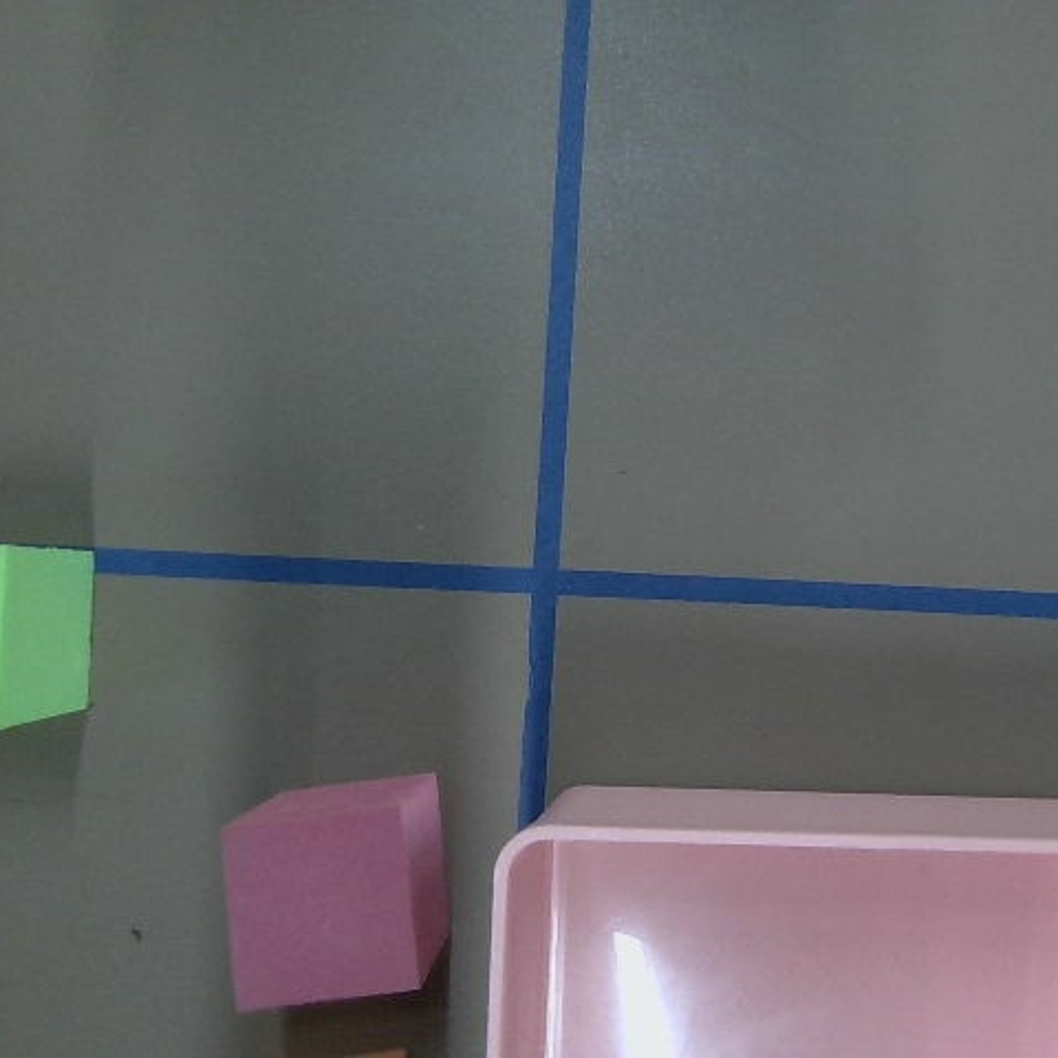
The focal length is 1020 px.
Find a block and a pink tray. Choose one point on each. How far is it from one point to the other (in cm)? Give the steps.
Block: pixel (331, 869), depth ≈ 33.5 cm
Pink tray: pixel (675, 924), depth ≈ 39.7 cm
Difference across the image ≈ 12.3 cm
Depth difference = 39.7 - 33.5 = 6.2 cm
Straight-line distance = √(difference across the image² + depth difference²) = √(12.3² + 6.2²) = 13.8 cm
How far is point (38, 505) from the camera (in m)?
0.398
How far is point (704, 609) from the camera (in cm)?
40.4
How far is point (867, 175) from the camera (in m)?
0.412
